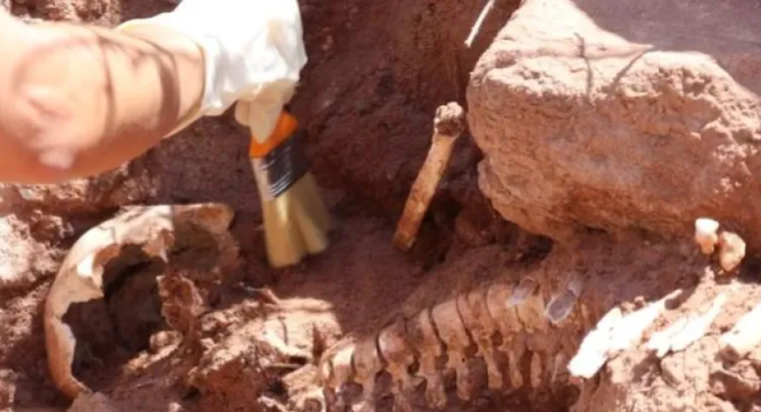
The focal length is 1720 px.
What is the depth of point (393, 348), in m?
1.169
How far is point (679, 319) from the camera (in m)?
0.983
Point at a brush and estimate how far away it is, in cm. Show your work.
Position in the image: (288, 195)
Edges: (281, 111), (299, 261)
Apparent span = √((299 - 281)² + (261 - 111)²) = 151 px
Physical span ≈ 11.1 cm
Depth = focal length × physical span / apparent span = 1720 × 11.1 / 151 = 126.4 cm
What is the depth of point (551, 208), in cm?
107.8
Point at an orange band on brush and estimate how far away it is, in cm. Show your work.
Position in the image: (275, 136)
Edges: (249, 157), (295, 118)
Apparent span = √((295 - 249)² + (157 - 118)²) = 60 px
Physical span ≈ 4.3 cm
Depth = focal length × physical span / apparent span = 1720 × 4.3 / 60 = 123.3 cm
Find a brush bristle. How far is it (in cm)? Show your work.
Position in the image: (295, 223)
Edges: (281, 266), (310, 173)
Apparent span = √((310 - 281)² + (266 - 173)²) = 97 px
Physical span ≈ 7.3 cm
Depth = focal length × physical span / apparent span = 1720 × 7.3 / 97 = 129.4 cm
